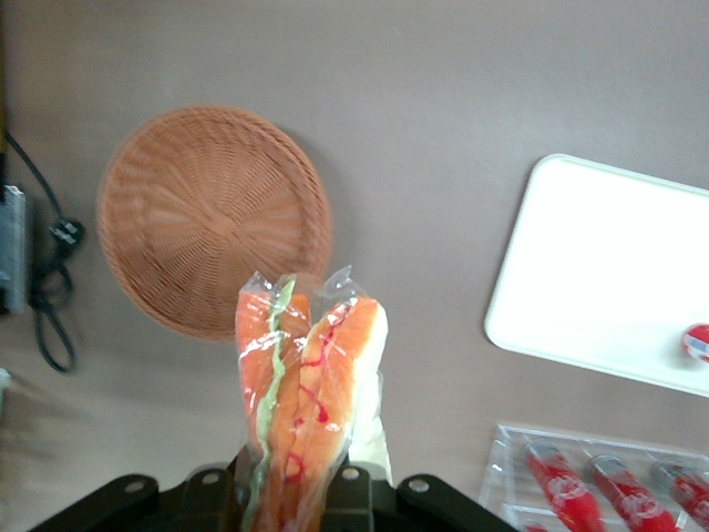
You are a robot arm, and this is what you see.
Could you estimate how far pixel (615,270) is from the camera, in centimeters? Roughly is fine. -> It's roughly 57 centimeters from the lens.
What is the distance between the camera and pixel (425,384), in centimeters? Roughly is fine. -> Its depth is about 62 centimeters.
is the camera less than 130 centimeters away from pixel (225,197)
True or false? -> true
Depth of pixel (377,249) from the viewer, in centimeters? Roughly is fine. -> Maybe 58 centimeters.
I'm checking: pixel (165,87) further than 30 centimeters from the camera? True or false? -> true
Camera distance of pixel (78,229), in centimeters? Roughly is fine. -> Its depth is about 57 centimeters.
